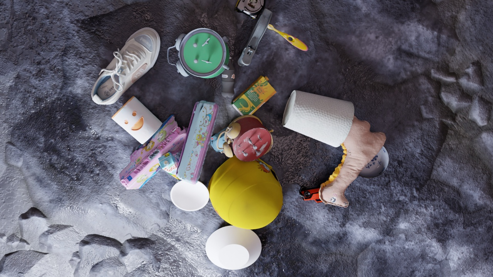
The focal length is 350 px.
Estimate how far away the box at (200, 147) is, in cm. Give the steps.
Opposite edges: (207, 101), (185, 181)
Actual span ~ 21.8 cm
Span in the image = sqrt((207 - 185)**2 + (181 - 101)**2) = 83 px
Depth = focal length * actual span / span in the image = 350 * 21.8 / 83 = 91.9 cm
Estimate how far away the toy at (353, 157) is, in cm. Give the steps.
Opposite edges: (368, 122), (329, 204)
Actual span ~ 26.4 cm
Span in the image = sqrt((368 - 329)**2 + (204 - 122)**2) = 91 px
Depth = focal length * actual span / span in the image = 350 * 26.4 / 91 = 101.5 cm
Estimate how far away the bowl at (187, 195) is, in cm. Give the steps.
Opposite edges: (169, 195), (209, 195)
Actual span ~ 11.5 cm
Span in the image = 209 - 169 = 40 px
Depth = focal length * actual span / span in the image = 350 * 11.5 / 40 = 100.6 cm
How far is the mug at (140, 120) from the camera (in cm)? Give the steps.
Opposite edges: (122, 106), (152, 135)
Actual span ~ 11.3 cm
Span in the image = sqrt((152 - 122)**2 + (135 - 106)**2) = 42 px
Depth = focal length * actual span / span in the image = 350 * 11.3 / 42 = 94.2 cm
